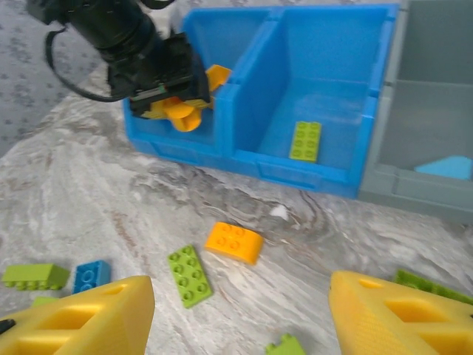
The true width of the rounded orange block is 3.5 cm.
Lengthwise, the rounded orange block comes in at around 6.0 cm.
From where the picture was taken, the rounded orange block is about 31.1 cm away.
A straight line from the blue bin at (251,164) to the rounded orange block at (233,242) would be 8.9 cm long.
